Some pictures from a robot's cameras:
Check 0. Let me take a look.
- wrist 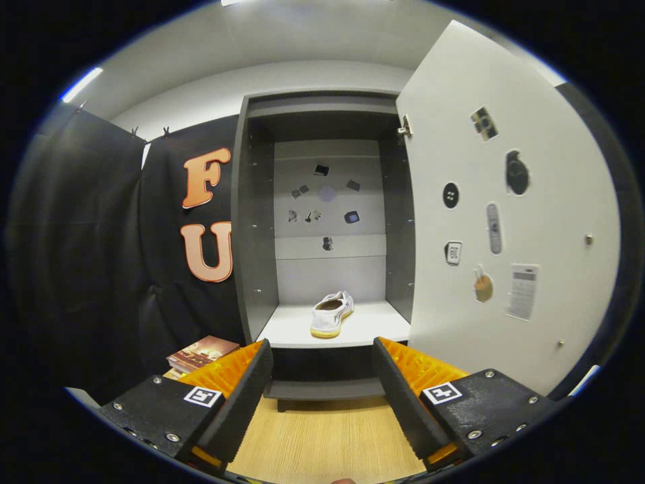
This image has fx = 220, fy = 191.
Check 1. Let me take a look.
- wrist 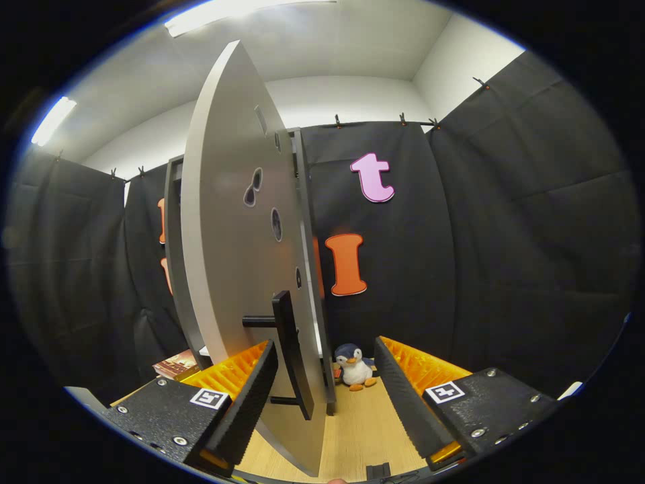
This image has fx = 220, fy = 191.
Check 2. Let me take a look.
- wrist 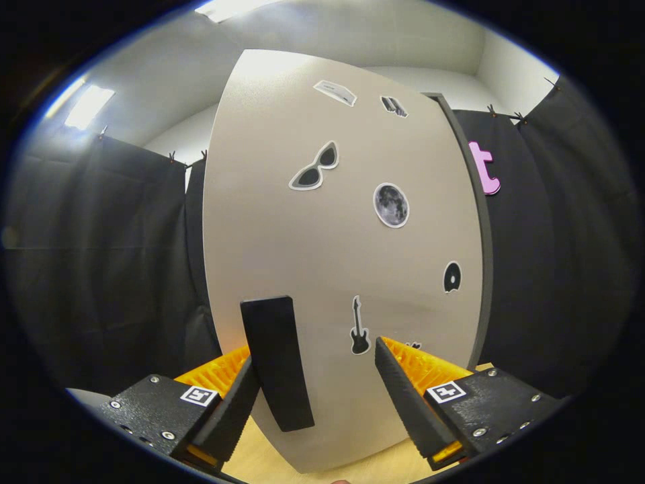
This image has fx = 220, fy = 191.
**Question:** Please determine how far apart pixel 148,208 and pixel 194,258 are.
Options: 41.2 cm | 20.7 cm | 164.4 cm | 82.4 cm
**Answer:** 41.2 cm

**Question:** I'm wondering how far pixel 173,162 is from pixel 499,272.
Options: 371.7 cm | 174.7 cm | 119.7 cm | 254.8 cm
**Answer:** 174.7 cm

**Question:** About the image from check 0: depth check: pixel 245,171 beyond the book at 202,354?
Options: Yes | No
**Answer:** No

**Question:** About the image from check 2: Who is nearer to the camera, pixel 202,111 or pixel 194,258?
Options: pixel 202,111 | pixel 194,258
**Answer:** pixel 194,258

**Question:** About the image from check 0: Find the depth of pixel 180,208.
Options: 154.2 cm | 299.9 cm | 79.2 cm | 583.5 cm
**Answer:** 79.2 cm

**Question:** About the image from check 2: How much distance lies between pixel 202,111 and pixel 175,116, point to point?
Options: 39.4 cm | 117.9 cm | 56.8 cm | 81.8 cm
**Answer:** 39.4 cm

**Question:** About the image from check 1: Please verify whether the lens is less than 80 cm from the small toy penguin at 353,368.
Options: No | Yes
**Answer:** Yes

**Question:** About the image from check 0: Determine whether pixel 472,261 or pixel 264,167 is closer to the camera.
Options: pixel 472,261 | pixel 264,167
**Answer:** pixel 472,261

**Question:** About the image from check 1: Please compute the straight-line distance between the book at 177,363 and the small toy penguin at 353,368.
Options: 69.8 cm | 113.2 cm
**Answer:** 69.8 cm

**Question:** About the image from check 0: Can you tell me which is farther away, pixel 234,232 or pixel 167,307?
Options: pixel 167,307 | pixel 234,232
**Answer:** pixel 167,307

